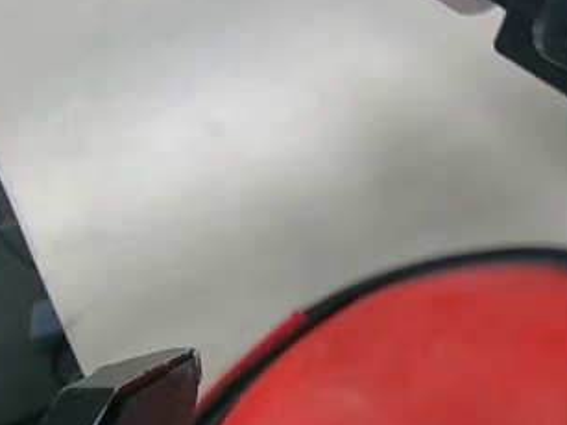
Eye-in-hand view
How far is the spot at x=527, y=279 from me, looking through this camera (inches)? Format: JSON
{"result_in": 9.3}
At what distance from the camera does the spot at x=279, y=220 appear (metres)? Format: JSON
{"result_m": 0.283}
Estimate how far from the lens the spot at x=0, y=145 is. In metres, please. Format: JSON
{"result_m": 0.333}
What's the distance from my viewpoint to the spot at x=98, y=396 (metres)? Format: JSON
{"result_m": 0.077}
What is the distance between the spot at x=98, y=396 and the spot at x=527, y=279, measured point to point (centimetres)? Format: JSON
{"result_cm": 18.8}
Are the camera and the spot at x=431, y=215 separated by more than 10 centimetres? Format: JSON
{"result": true}
